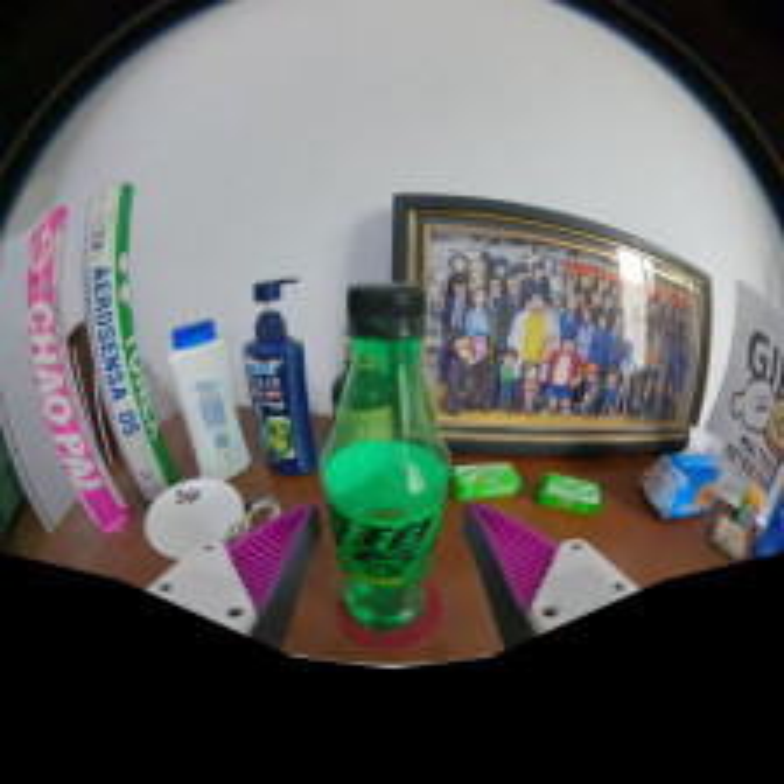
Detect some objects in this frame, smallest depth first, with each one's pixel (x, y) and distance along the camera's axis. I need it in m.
- green soda bottle: [386, 463], 0.118 m
- red round coaster: [425, 624], 0.199 m
- white cup: [190, 512], 0.214 m
- white bottle with blue cap: [197, 362], 0.293 m
- dark blue pump bottle: [274, 362], 0.315 m
- green soap package: [561, 491], 0.318 m
- green soap package: [491, 477], 0.351 m
- framed group picture: [547, 334], 0.378 m

